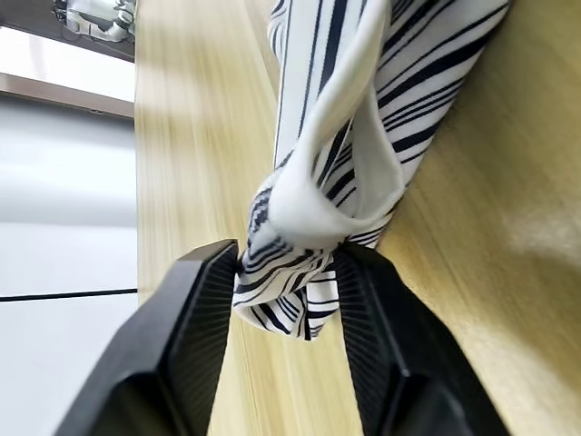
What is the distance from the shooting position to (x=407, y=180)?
10.5 cm

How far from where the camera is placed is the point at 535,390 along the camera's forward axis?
0.235 feet

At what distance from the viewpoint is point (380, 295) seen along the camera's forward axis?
0.07 meters

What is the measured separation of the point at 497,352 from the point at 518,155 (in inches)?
2.24

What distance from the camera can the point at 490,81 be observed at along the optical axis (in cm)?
8.4

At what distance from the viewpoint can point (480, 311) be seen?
84 millimetres

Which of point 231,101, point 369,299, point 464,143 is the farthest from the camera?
point 231,101

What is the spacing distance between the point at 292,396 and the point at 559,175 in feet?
0.51

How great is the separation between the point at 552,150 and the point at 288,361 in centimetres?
15.1

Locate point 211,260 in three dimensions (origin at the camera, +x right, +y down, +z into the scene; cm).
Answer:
(-2.3, 0.8, 7.9)

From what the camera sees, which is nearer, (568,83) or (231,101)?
(568,83)

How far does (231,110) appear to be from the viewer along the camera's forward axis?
9.76 inches

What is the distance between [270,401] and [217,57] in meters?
0.31

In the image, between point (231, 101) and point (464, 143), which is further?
point (231, 101)

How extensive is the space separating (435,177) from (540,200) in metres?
0.03

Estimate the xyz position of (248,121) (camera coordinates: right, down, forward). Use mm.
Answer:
(-35, -89, 218)

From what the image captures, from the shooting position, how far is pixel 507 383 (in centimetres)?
7.7

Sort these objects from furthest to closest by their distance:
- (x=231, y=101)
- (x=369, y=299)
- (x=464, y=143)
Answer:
1. (x=231, y=101)
2. (x=464, y=143)
3. (x=369, y=299)

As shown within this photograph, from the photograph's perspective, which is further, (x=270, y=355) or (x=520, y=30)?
(x=270, y=355)

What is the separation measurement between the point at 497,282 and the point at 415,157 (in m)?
0.05

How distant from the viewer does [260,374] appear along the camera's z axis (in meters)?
0.19

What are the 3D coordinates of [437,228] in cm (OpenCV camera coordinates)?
(5.1, -0.2, 9.6)

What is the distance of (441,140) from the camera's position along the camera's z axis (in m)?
0.10
